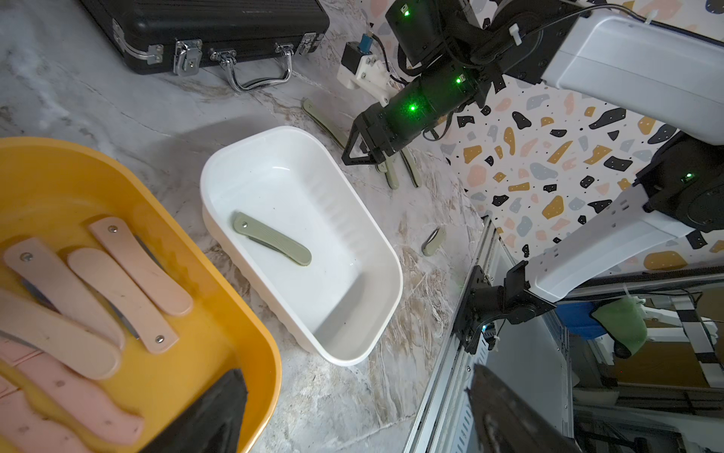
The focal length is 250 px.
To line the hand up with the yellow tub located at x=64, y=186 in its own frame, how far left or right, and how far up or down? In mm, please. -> Left: 222 mm, up: 33 mm.
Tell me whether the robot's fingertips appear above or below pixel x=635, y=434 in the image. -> Above.
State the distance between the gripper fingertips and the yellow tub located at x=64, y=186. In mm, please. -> 256 mm.
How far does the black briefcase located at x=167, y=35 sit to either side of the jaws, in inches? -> Left: 7.2 in.
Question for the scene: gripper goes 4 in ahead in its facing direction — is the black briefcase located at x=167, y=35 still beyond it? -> Yes.
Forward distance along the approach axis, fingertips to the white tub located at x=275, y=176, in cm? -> 26.2 cm.
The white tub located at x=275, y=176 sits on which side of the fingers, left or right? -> Left.
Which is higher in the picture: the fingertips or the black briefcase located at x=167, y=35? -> The black briefcase located at x=167, y=35.
